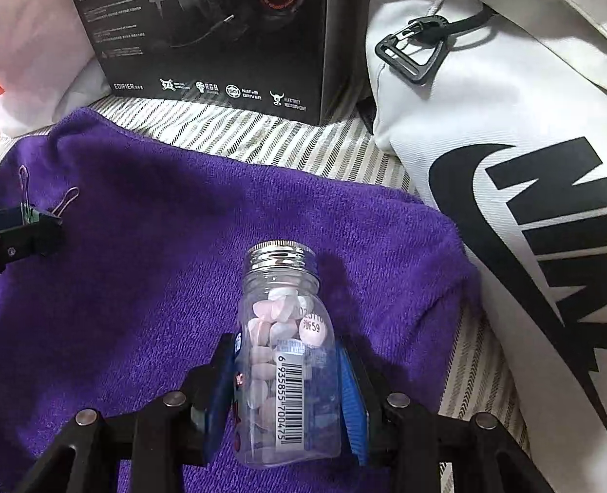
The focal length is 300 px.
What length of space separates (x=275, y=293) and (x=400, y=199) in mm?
70

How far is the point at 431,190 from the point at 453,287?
0.047m

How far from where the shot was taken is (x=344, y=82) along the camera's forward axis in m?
0.195

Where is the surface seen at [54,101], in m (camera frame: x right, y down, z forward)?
(-0.238, -0.149, 0.190)

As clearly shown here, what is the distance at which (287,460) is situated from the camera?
0.073 m

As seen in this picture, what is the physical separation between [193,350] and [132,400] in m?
0.040

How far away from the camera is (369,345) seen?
4.62 inches

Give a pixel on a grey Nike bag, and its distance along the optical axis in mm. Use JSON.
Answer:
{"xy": [524, 207], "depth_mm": 83}

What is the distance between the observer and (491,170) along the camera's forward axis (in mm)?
92

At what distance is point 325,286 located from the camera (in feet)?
0.430

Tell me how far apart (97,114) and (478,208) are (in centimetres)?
23.2

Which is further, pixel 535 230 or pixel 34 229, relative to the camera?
pixel 34 229

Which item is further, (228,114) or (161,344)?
(228,114)

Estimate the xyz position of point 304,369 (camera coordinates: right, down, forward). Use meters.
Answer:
(0.001, 0.038, 0.087)

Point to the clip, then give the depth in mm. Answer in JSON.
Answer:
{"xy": [31, 216], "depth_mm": 128}

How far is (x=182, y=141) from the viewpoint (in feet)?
0.625

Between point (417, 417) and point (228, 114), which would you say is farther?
point (228, 114)

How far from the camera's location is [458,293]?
102 millimetres

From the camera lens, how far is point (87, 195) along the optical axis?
16.0 centimetres

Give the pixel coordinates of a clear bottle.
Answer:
(288, 354)
